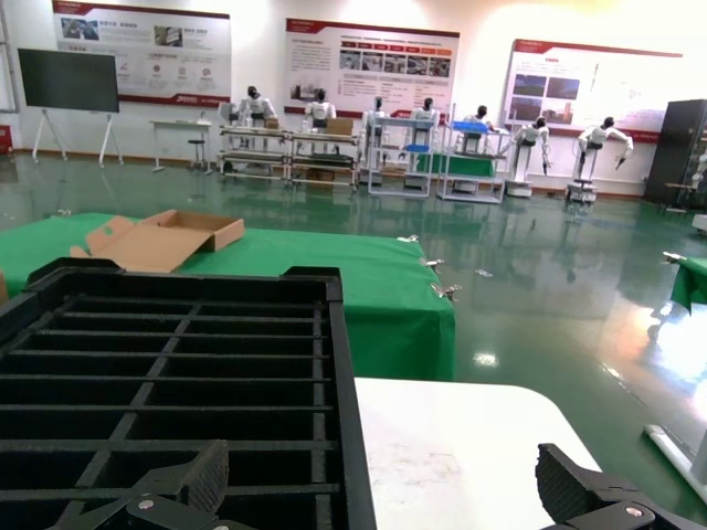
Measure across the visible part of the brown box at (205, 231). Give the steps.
True size ≈ 28.8 cm
Edge pixels: (140, 222), (242, 237)
Size in the image = √((242 - 140)² + (237 - 222)²) = 103 px
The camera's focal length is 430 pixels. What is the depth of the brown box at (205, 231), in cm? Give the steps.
Depth = focal length × true size / size in the image = 430 × 28.8 / 103 = 120.2 cm
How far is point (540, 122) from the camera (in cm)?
581.1
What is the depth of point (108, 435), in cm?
31.4
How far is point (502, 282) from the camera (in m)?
3.284
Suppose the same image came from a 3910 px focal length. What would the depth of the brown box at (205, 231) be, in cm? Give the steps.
Depth = focal length × true size / size in the image = 3910 × 28.8 / 103 = 1093.3 cm
